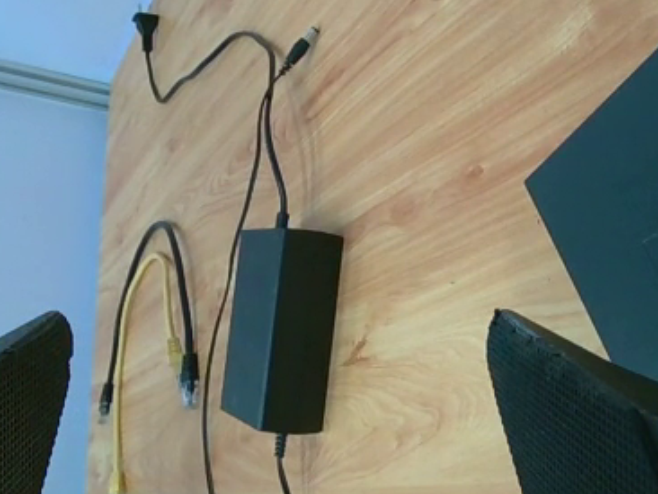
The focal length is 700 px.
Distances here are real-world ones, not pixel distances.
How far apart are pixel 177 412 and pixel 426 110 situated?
1.168 feet

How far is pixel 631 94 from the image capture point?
0.200 metres

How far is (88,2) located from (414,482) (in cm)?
75.1

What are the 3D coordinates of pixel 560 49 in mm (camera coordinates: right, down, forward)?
(84, -73, 260)

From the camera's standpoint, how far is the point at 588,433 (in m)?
0.107

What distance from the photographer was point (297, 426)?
0.358 metres

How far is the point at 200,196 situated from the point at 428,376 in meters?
0.338

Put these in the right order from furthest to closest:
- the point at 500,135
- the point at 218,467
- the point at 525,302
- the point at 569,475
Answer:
the point at 218,467 > the point at 500,135 > the point at 525,302 > the point at 569,475

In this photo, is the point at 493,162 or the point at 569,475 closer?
the point at 569,475

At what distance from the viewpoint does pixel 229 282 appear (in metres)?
0.501

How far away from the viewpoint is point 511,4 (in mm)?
285

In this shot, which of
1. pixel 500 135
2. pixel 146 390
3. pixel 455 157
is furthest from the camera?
pixel 146 390

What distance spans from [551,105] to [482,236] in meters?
0.057

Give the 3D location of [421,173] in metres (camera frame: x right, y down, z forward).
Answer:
(0.042, -0.034, 0.322)

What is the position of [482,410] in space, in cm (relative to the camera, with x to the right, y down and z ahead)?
(5.8, 6.2, 27.0)

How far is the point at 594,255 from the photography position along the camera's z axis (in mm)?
204

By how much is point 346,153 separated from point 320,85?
0.198ft

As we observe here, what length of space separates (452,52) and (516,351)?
20.5cm

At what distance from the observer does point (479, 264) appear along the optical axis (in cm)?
28.2

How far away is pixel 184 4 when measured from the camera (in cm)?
70.9

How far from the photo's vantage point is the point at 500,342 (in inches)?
5.91

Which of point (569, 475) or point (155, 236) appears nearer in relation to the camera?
point (569, 475)

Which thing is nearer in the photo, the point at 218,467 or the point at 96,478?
the point at 218,467
